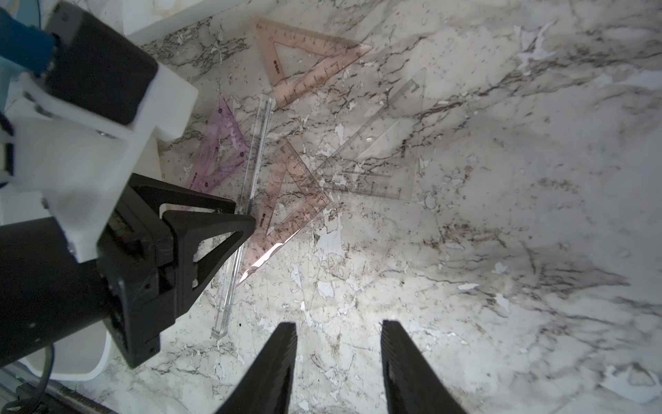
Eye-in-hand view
left or right the ruler at (221,131): Left.
